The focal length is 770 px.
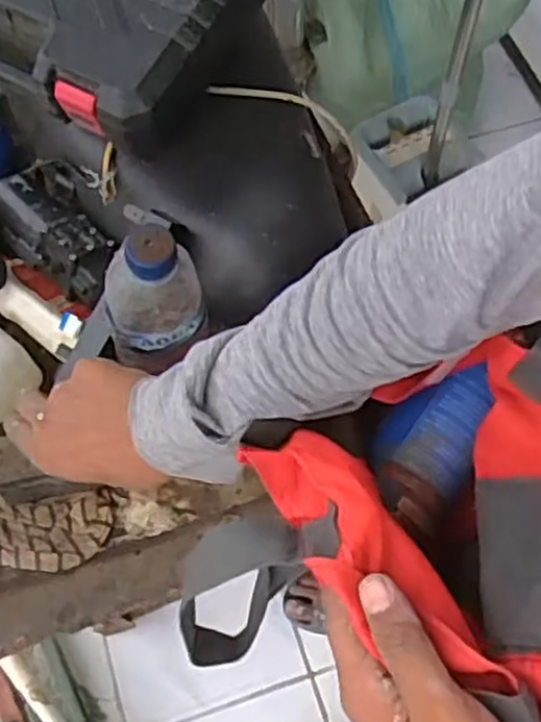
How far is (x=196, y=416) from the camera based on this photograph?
0.430 m

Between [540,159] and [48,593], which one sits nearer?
[540,159]

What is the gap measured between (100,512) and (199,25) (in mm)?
390

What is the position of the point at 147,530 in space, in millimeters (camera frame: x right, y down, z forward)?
(-99, 134, 622)

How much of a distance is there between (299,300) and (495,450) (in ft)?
0.475

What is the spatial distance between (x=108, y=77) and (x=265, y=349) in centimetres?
27.9

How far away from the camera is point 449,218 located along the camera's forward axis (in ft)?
1.192

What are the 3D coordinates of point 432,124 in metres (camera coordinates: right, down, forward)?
(0.261, -0.388, 1.258)

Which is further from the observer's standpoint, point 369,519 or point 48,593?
point 48,593

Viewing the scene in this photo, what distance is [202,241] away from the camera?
0.614 m

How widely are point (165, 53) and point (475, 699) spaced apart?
1.578 feet

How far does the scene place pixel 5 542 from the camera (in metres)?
0.599

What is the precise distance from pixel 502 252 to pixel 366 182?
3.093ft

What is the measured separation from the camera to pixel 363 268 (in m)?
0.395

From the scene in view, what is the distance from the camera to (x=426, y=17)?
1.487 meters

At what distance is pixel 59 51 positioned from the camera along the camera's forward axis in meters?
0.572

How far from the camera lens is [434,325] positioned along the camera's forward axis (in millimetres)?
385

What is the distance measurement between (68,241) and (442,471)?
0.353 metres

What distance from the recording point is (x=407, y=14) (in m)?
1.481

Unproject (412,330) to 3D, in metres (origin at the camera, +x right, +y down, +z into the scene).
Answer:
(0.070, -0.016, 0.391)
